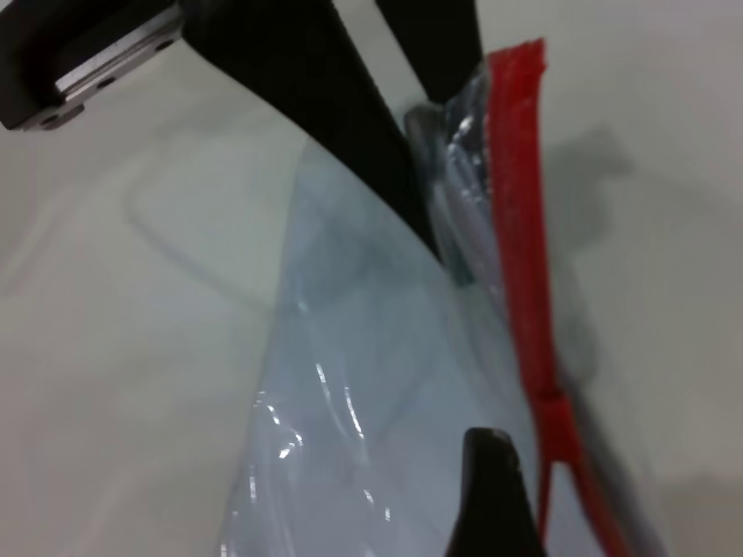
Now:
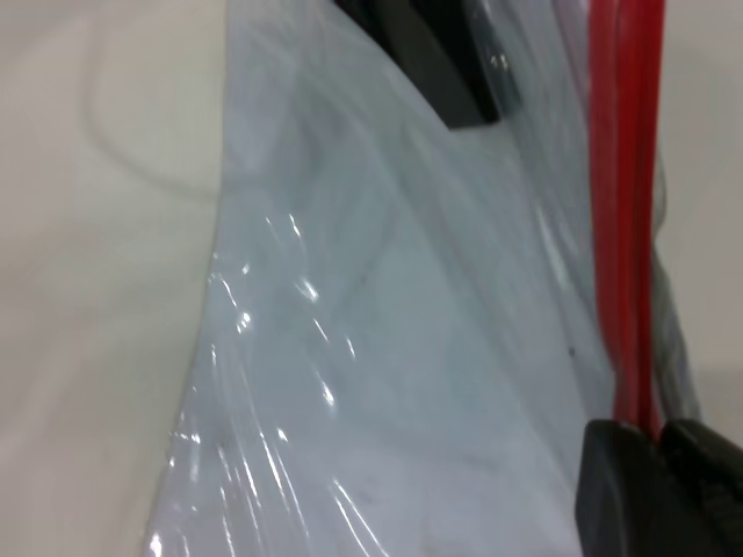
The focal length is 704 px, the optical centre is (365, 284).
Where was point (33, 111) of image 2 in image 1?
[108, 246]
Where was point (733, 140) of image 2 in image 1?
out of view
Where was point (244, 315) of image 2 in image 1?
[294, 439]
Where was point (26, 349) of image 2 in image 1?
[88, 468]
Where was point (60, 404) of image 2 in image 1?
[117, 523]
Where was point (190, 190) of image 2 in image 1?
[248, 320]
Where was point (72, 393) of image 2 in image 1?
[129, 513]
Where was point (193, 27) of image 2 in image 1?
[256, 174]
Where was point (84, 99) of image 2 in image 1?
[155, 235]
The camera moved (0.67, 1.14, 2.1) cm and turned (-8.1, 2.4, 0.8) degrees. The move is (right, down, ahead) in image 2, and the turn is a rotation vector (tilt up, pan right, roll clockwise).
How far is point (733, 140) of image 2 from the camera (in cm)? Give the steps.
Same point in image 1: out of view, so can't triangulate
Estimated depth ≈ 25.0 cm
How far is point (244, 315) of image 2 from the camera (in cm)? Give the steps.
Same point in image 1: (294, 439)
Lens distortion: small
Without the rotation = (294, 439) rotated by (8.1, -2.4, -0.8) degrees = (267, 339)
Parallax in y = 339 − 315 = 24 px
Pixels from centre = 339 − 284 = 55 px
Depth = (focal length × move down − pixels from centre × move ahead) / parallax = (704 × 1.14 − 55 × 2.1) / 24 = (802.56 − 115.5) / 24 = 687.06 / 24 = 28.6 cm
